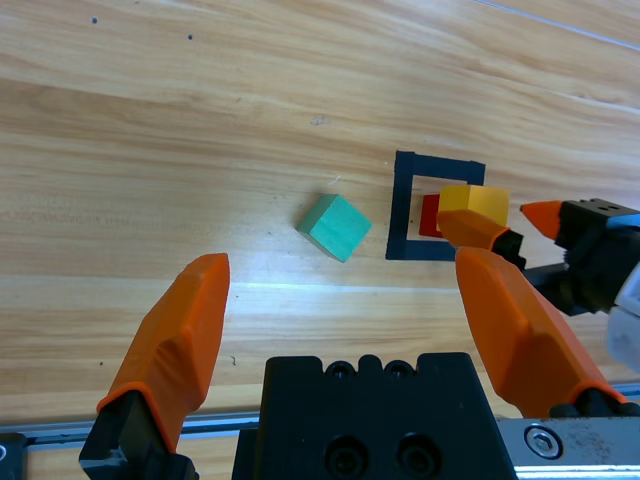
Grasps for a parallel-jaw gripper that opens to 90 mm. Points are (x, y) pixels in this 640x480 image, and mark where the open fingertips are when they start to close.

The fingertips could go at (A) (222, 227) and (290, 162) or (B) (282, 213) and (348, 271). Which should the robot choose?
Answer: B

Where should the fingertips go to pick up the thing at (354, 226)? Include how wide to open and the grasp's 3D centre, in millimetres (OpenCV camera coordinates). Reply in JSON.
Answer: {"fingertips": [[293, 200], [362, 250]], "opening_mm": 78, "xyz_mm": [9, -14, 345]}

